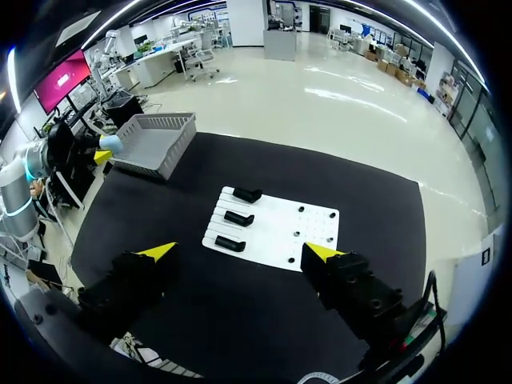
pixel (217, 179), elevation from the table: 0.000 meters
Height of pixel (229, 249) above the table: 0.017 meters
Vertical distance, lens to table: 0.364 meters
